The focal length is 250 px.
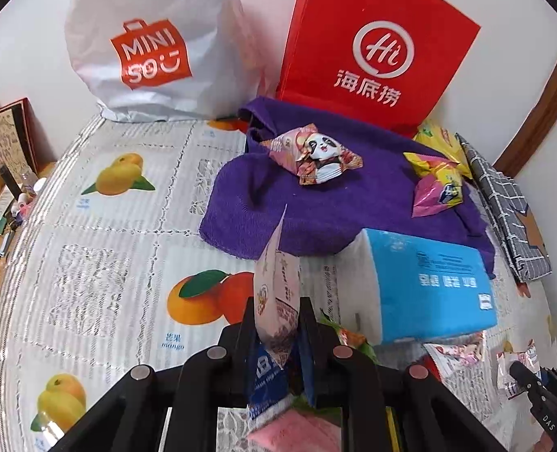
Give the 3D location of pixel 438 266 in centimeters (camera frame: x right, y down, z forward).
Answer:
(13.0, 3.0, 17.1)

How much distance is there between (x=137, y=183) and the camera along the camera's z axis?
0.23 m

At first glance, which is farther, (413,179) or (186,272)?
(413,179)

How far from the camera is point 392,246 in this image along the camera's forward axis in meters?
0.17

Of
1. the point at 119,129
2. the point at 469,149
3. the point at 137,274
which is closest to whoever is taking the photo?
the point at 137,274

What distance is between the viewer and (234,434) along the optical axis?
0.12 m

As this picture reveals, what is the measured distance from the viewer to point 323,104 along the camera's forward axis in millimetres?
324

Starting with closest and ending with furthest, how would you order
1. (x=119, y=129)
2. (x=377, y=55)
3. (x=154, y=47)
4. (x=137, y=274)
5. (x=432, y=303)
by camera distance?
(x=432, y=303)
(x=137, y=274)
(x=154, y=47)
(x=377, y=55)
(x=119, y=129)

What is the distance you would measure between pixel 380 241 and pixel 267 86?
0.32 metres

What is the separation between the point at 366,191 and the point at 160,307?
0.26 metres

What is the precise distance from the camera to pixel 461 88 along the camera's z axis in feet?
1.23

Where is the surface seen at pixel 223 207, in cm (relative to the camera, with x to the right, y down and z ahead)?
(-4.4, -1.5, 19.7)

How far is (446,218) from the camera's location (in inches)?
11.69

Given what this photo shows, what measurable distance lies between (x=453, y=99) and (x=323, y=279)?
1.703 feet

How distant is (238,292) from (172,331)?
61 millimetres

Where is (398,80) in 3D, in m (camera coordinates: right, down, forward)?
(0.165, -0.205, 0.275)

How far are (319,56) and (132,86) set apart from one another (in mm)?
239

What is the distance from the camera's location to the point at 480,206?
373 millimetres

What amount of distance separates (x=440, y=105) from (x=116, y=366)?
666 millimetres

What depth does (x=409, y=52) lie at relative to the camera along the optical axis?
23.8cm

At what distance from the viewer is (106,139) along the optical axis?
0.26 metres

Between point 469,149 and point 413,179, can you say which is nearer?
point 413,179

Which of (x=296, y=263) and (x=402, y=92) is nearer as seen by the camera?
(x=296, y=263)
